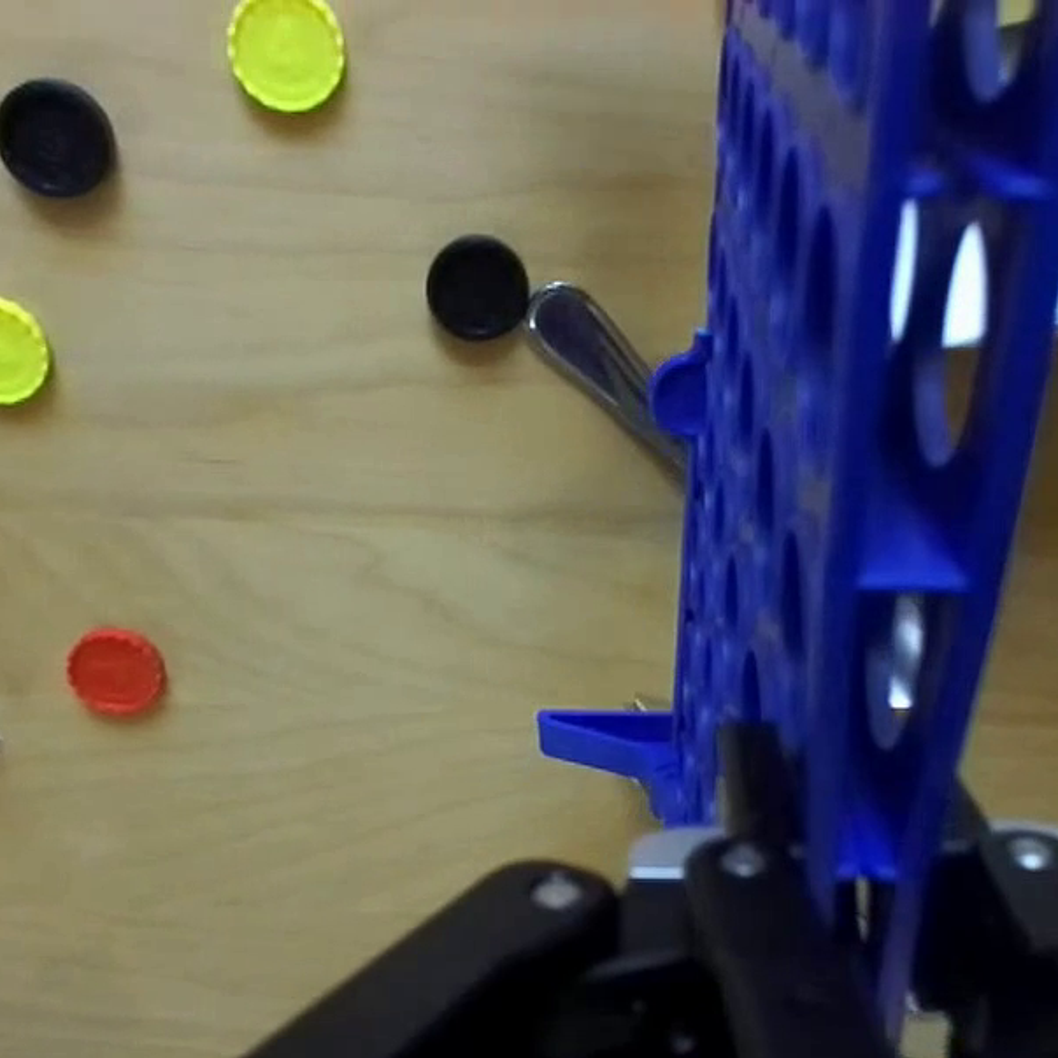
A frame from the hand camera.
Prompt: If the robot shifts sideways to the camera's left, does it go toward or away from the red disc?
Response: Toward.

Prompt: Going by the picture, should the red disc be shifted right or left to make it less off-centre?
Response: Right.

